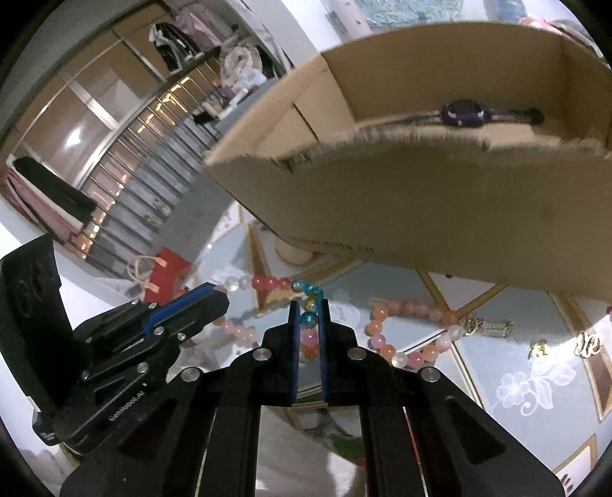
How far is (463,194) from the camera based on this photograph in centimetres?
6.6

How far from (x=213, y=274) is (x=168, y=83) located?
103.03 inches

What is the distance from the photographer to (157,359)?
8.8 cm

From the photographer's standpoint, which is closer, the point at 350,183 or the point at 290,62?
the point at 350,183

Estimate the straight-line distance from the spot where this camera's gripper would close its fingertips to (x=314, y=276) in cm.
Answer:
6.4

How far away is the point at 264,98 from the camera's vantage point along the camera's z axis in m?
0.161

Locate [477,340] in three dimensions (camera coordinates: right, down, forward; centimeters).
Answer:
(9.6, 5.2, 10.6)

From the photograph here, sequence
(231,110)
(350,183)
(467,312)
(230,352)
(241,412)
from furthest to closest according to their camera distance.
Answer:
1. (231,110)
2. (230,352)
3. (467,312)
4. (350,183)
5. (241,412)

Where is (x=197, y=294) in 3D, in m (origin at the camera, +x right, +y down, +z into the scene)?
(-0.073, 0.027, 0.134)

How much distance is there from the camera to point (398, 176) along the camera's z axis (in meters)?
0.075

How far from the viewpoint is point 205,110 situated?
4.483 ft

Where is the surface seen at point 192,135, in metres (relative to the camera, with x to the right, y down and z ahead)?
(-1.274, -1.230, 2.026)

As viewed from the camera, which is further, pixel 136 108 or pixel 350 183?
pixel 136 108

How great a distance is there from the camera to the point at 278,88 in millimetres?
165

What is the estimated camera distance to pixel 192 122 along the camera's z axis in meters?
1.983

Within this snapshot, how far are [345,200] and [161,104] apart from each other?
2649 mm

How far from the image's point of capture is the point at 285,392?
62 millimetres

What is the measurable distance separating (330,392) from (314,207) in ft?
0.291

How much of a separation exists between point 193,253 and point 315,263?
1.368 metres

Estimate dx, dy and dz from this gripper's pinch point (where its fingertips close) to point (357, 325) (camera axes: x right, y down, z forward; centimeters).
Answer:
(2.9, 1.3, 2.3)

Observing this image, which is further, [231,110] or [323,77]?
[231,110]

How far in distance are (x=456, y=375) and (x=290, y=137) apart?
21.1 cm

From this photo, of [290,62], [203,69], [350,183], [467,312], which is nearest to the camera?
[350,183]

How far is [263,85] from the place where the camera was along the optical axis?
1232 mm

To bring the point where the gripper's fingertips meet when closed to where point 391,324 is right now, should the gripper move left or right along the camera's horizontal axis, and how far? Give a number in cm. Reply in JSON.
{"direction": "right", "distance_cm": 4.9}

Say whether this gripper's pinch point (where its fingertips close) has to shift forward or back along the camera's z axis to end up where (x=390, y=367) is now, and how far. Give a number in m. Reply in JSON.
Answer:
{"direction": "back", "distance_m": 0.058}

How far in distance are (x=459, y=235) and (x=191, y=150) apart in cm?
261.1
